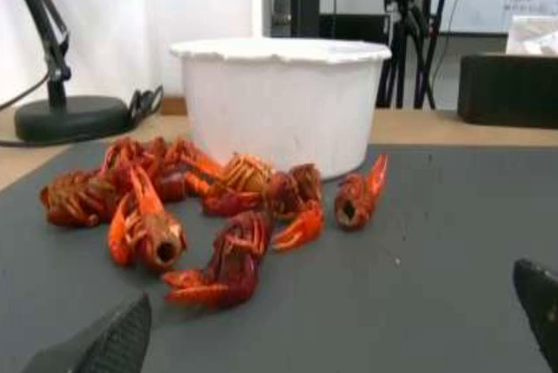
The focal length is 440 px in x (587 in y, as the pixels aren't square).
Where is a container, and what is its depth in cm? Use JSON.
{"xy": [289, 102], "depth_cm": 37.7}
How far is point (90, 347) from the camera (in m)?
0.092
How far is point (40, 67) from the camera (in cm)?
71.4
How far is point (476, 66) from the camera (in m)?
0.642
